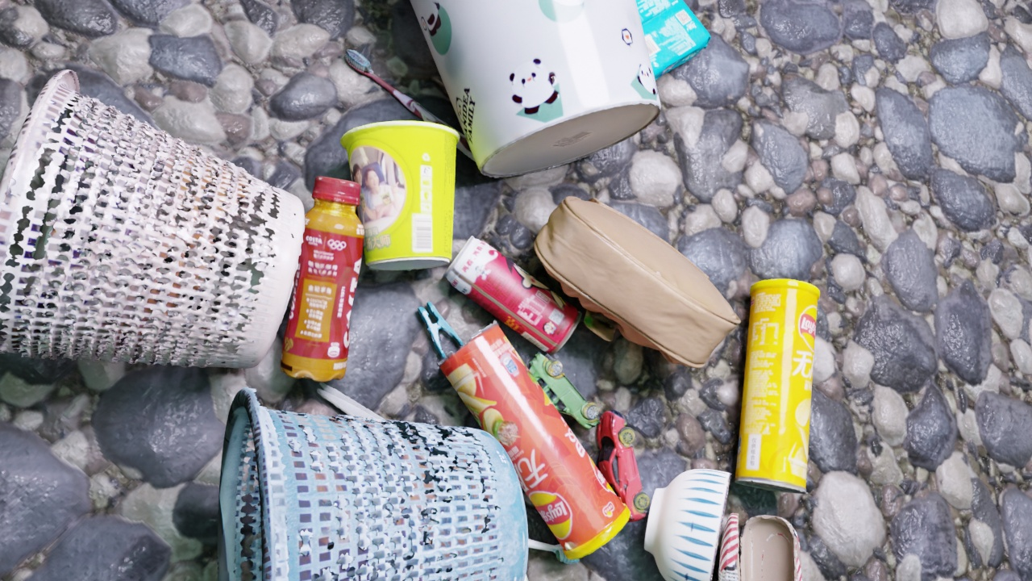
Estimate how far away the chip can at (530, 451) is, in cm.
68.2
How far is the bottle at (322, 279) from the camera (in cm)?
65.2
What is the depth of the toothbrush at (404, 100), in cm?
76.3
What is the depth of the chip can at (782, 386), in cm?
76.9
